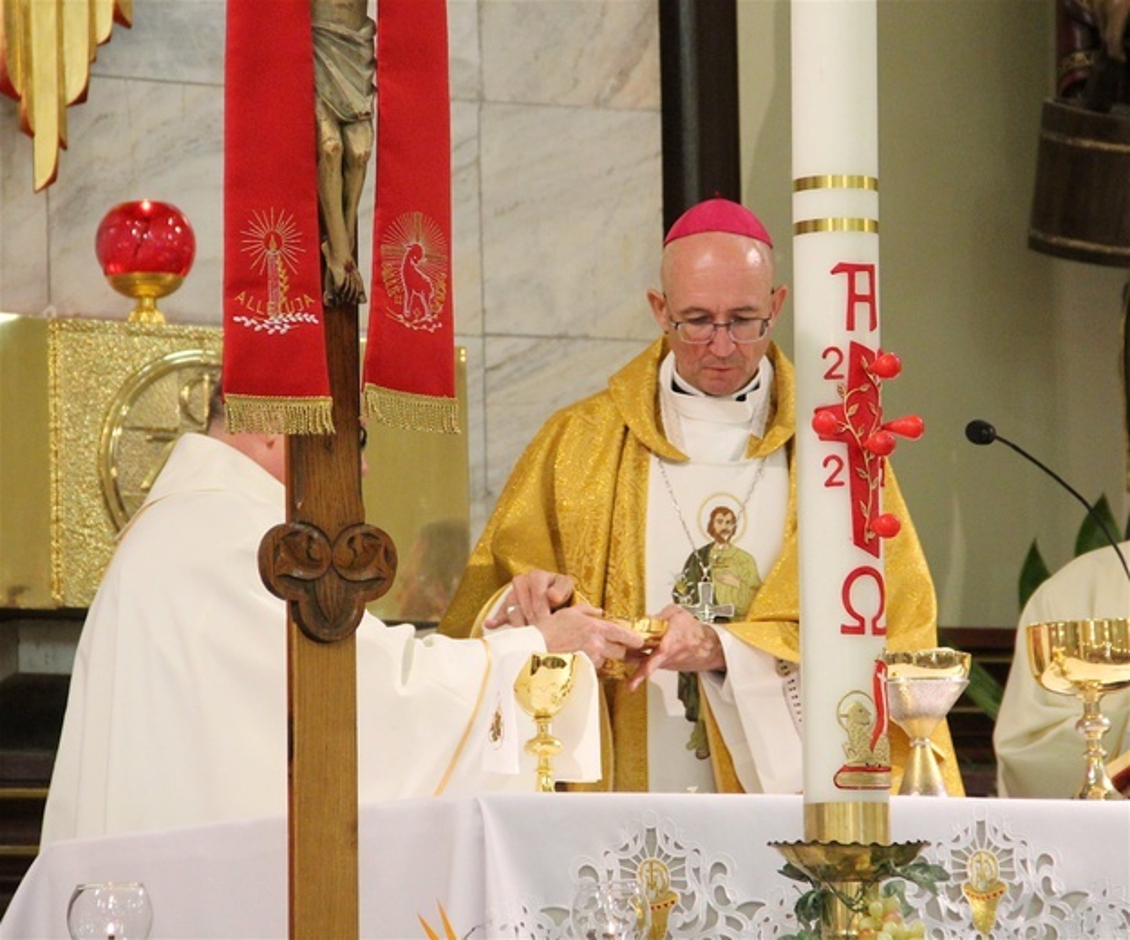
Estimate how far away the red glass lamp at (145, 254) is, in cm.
1263.3
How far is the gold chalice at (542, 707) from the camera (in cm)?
873.4
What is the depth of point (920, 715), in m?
8.85
